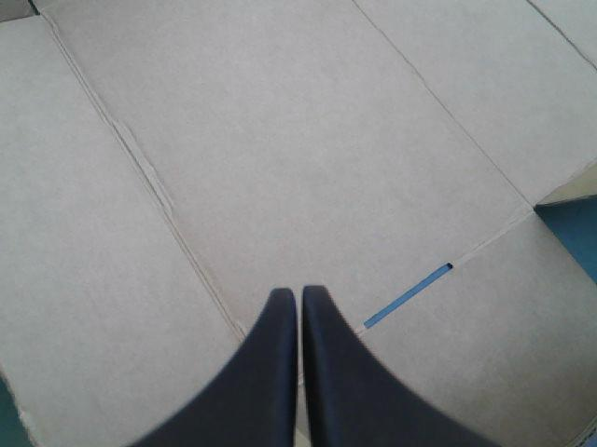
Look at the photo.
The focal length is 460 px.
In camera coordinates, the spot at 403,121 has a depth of 0.278 m.
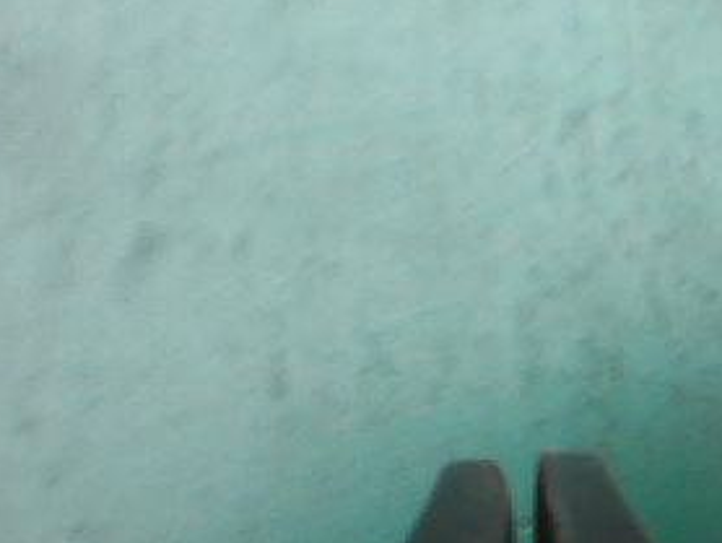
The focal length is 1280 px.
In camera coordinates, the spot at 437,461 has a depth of 0.248 m.
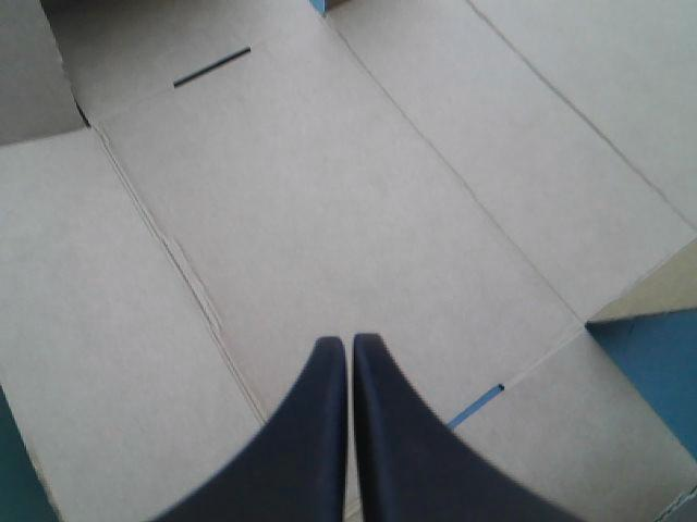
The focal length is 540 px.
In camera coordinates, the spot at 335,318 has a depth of 0.302 m.
